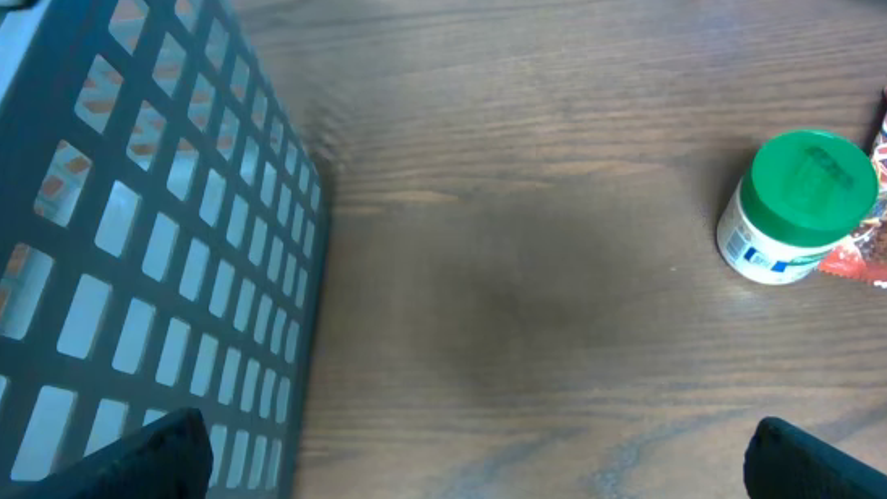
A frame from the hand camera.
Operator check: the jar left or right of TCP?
Looks like right.
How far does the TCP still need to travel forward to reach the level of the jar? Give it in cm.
Estimated 20.1 centimeters.
